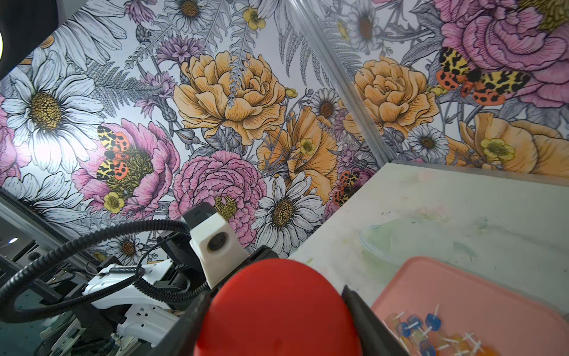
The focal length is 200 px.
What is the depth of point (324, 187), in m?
0.790
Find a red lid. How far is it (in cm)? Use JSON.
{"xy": [277, 310], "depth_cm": 7.1}
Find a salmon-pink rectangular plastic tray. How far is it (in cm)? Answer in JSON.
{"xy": [514, 324], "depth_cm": 28.7}
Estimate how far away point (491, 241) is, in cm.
38.0
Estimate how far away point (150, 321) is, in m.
0.366
